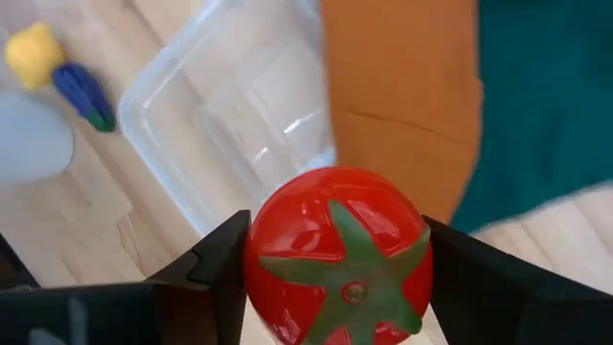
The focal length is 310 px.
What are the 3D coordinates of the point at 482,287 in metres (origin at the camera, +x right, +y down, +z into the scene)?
(0.043, 0.027, 0.073)

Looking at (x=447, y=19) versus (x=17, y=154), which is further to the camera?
(x=17, y=154)

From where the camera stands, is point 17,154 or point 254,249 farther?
point 17,154

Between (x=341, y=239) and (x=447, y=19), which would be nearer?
(x=341, y=239)

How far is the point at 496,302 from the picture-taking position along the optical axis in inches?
2.72

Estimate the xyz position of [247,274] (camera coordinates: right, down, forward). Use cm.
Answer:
(-1.5, 2.6, 8.2)

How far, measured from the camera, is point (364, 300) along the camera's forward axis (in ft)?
0.247

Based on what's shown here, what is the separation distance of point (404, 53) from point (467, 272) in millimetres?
145

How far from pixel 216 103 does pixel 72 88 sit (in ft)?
0.450

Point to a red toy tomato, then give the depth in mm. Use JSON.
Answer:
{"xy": [336, 259], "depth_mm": 75}

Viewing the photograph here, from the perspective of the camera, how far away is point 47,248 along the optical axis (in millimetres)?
379

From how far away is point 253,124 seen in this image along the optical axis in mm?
285

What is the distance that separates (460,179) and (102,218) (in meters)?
0.365

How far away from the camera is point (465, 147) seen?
182mm

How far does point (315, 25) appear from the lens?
256mm

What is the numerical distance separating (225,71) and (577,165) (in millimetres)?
292

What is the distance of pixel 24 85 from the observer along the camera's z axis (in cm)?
33.0

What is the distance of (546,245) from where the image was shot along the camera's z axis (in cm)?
24.6
